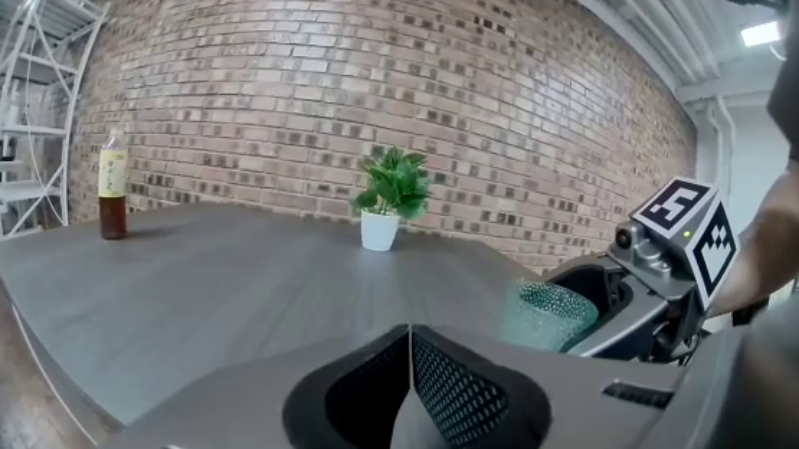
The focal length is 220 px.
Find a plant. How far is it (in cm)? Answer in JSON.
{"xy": [398, 187], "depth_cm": 50.8}
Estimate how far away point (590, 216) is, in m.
1.050
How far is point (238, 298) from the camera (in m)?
0.227
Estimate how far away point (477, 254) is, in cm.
69.6
